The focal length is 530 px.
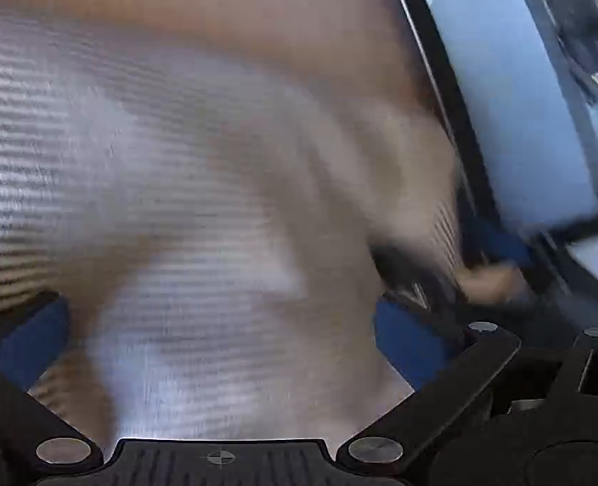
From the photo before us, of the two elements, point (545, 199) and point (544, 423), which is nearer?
point (544, 423)

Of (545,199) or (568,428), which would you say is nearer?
(568,428)

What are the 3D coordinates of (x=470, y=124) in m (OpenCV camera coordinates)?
(0.143, -0.093, 0.412)

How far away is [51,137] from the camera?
130 millimetres

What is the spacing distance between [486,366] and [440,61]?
376 mm

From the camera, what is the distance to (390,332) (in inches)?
5.42

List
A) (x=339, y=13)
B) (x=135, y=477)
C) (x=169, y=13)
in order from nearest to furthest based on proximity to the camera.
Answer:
1. (x=135, y=477)
2. (x=169, y=13)
3. (x=339, y=13)

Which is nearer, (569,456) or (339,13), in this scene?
(569,456)

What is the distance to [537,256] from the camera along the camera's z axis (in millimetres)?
309

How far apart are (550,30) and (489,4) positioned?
2.22 inches

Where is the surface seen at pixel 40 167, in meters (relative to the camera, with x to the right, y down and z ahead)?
(-0.068, -0.019, 0.126)

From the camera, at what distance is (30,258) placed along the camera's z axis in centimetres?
12.2

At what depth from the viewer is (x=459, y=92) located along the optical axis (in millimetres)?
412

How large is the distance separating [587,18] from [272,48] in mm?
258

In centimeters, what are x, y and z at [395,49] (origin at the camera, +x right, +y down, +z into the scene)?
(8.6, -16.0, 42.2)

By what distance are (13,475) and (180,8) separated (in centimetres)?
22.7

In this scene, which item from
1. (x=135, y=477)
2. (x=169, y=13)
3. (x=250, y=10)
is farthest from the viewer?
(x=250, y=10)

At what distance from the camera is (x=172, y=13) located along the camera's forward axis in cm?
22.6

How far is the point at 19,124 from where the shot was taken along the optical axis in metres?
0.125

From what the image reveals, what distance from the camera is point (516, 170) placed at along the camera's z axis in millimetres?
394

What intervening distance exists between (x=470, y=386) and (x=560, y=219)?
13.48 inches

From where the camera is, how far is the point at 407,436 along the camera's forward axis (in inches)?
2.76

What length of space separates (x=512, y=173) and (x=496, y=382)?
0.349 metres
